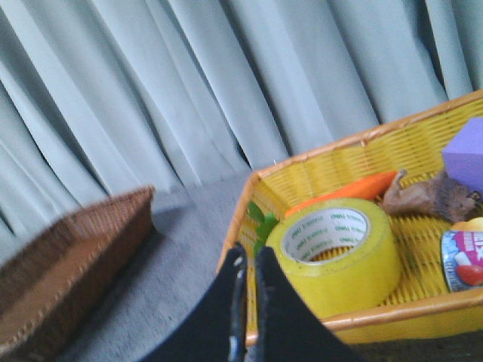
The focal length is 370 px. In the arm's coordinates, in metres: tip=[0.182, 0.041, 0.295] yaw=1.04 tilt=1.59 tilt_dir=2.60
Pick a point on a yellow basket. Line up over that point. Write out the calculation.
Yellow basket: pixel (419, 309)
Spot straight below the gripper: below the picture
Error right in the picture: about 0.056 m
Error up in the picture: about 0.070 m
Picture right, in the arm's axes = (cos(yaw), sin(yaw)) = (cos(1.04), sin(1.04)) = (0.506, 0.862)
Picture up, in the arm's axes = (-sin(yaw), cos(yaw)) = (-0.862, 0.506)
Move = error right * picture right + error up * picture up = 0.056 * (0.506, 0.862) + 0.070 * (-0.862, 0.506) = (-0.032, 0.084) m
New position = tip + move = (0.182, 0.041) + (-0.032, 0.084) = (0.150, 0.125) m
Length of the move = sqrt((-0.032)^2 + 0.084^2) = 0.090 m
Lined up to begin with (within 0.02 m)? 0.090 >= 0.02, so no
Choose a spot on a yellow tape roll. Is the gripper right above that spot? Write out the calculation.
Yellow tape roll: pixel (355, 280)
Spot straight below the gripper: below the picture
Error right in the picture: about 0.032 m
Error up in the picture: about 0.142 m
Picture right, in the arm's axes = (cos(yaw), sin(yaw)) = (cos(1.04), sin(1.04)) = (0.506, 0.862)
Picture up, in the arm's axes = (-sin(yaw), cos(yaw)) = (-0.862, 0.506)
Move = error right * picture right + error up * picture up = 0.032 * (0.506, 0.862) + 0.142 * (-0.862, 0.506) = (-0.106, 0.099) m
New position = tip + move = (0.182, 0.041) + (-0.106, 0.099) = (0.076, 0.140) m
Length of the move = sqrt((-0.106)^2 + 0.099^2) = 0.145 m
Lined up (within 0.02 m)? 0.145 >= 0.02, so no
